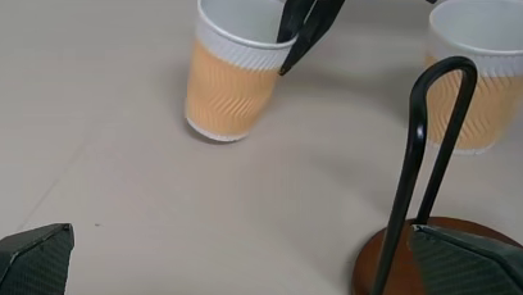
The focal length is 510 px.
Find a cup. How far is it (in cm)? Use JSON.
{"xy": [240, 58], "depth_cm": 31.7}
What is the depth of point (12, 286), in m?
0.073
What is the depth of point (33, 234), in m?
0.092
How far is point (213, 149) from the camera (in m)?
0.377
